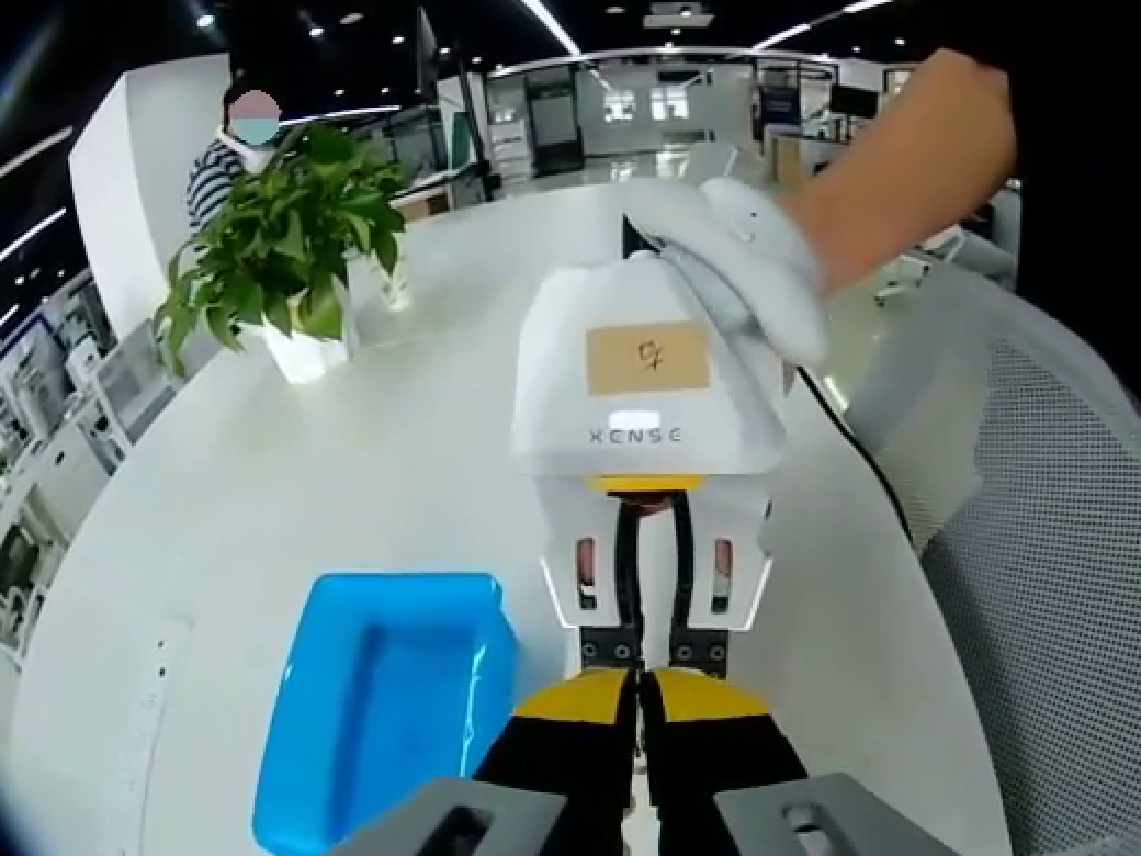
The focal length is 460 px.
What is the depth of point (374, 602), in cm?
22.9
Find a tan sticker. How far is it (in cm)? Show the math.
Position in the image: (639, 358)
Edges: (589, 361), (707, 353)
Size in pixels = sqrt((707 - 589)^2 + (361 - 353)^2) = 118 px
Physical size: about 2.4 cm
Distance = focal length * physical size / size in pixels = 460 * 2.4 / 118 = 9.4 cm
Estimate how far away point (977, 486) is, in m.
0.247
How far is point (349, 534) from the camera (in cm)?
31.2
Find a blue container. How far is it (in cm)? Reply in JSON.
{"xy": [396, 699], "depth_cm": 21.3}
